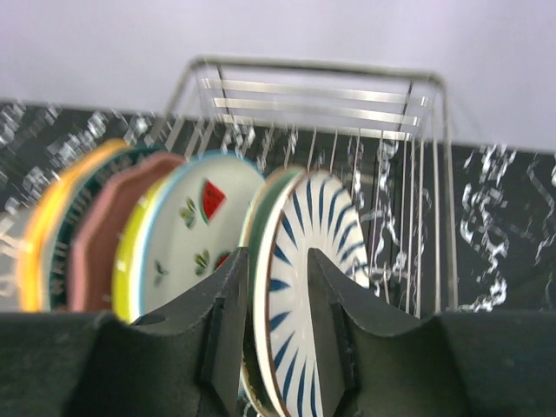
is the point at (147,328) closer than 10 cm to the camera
yes
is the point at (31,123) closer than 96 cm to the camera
yes
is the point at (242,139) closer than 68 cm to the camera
yes
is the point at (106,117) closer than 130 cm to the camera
yes
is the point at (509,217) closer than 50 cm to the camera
yes
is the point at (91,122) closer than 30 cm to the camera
no
